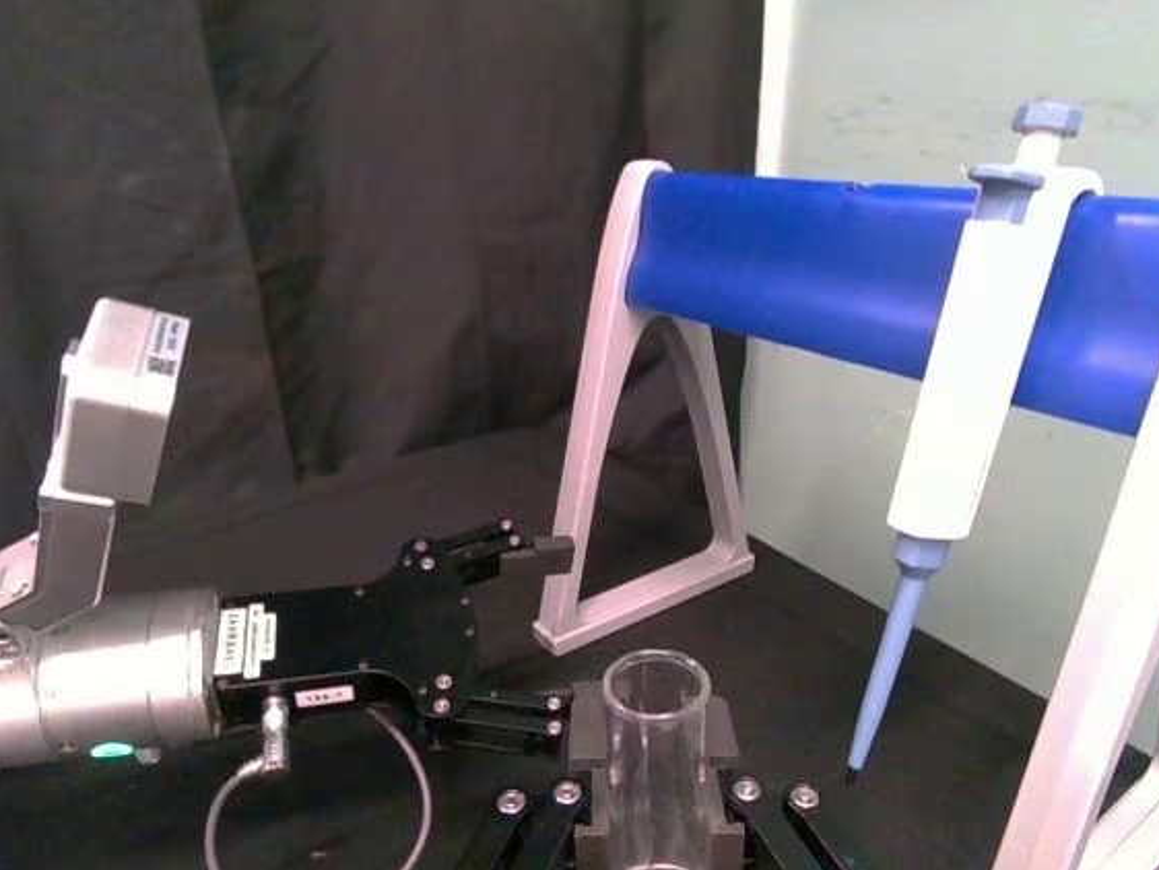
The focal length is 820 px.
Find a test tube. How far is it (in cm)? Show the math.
Position in the image: (656, 691)
Edge pixels: (609, 768), (704, 768)
Apparent size = 704 - 609 = 95 px
Actual size ≈ 1.6 cm
Distance from the camera = focal length · actual size / apparent size = 820 · 1.6 / 95 = 13.8 cm
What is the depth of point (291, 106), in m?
0.63
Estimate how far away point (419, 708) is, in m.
0.30
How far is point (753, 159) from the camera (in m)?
0.85
